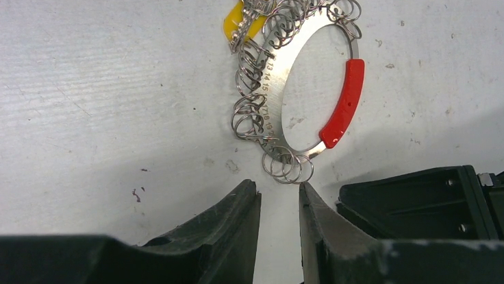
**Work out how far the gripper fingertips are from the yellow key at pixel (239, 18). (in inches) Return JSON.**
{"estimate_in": 5.0}

